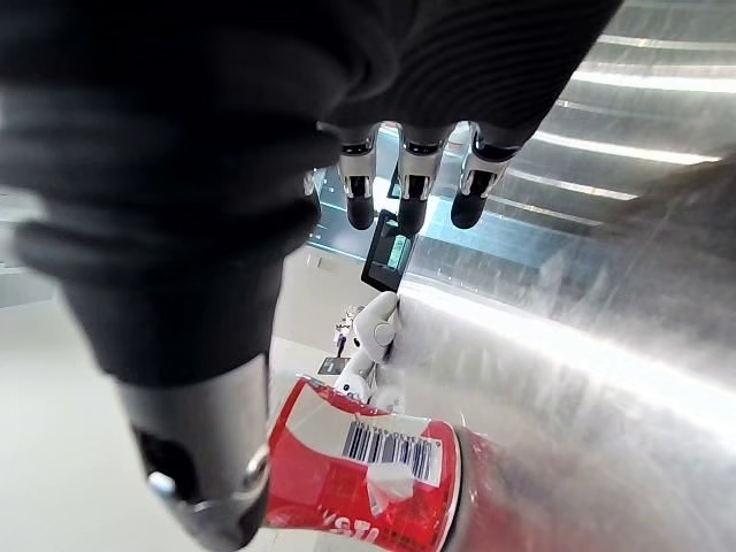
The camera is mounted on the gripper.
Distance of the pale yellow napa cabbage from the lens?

pale yellow napa cabbage not found

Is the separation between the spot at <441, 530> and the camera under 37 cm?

yes

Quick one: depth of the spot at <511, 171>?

23.7 cm

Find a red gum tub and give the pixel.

<346, 498>

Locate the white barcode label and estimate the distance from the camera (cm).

<390, 452>, 16.8 cm

